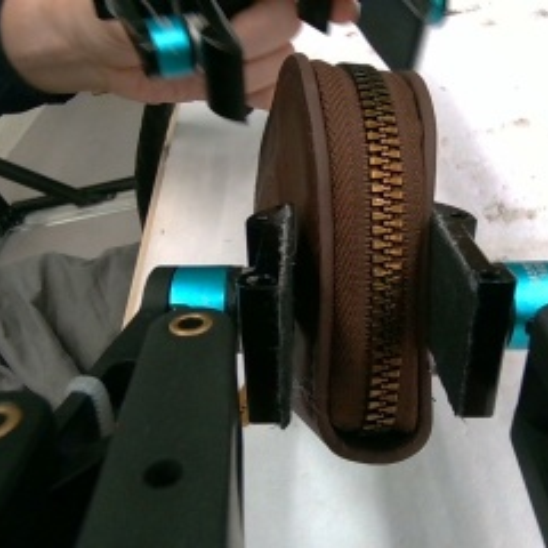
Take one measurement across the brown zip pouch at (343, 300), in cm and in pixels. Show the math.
Physical span: about 8.5 cm
Edge pixels: (341, 455), (347, 64)
Span in the image = sqrt((347 - 341)^2 + (455 - 64)^2) = 391 px
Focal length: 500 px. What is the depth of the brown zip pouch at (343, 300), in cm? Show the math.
Depth = focal length * physical span / span in the image = 500 * 8.5 / 391 = 10.9 cm
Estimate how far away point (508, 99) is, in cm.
28.4
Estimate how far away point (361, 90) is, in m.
0.104
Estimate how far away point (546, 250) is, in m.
0.198
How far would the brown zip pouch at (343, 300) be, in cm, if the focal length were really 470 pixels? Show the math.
Depth = focal length * physical span / span in the image = 470 * 8.5 / 391 = 10.2 cm
